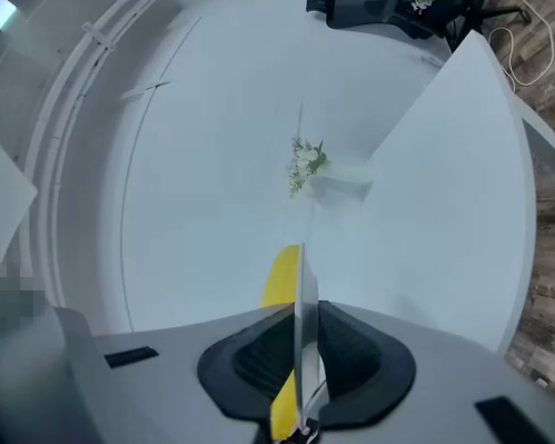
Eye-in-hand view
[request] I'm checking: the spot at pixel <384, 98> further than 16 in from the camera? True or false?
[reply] true
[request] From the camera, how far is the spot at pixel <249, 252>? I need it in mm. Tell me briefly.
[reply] From where the picture was taken, the spot at pixel <249, 252> is about 754 mm away.
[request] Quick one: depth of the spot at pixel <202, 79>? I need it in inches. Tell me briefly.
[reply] Seen from the camera, the spot at pixel <202, 79> lies at a depth of 33.6 in.
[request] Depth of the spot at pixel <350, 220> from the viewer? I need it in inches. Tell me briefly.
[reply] Along the camera's viewing axis, the spot at pixel <350, 220> is 25.9 in out.
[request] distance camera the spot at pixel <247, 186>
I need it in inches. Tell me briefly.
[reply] From the lens, the spot at pixel <247, 186> is about 29.9 in away.
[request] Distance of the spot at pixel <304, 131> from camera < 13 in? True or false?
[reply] false
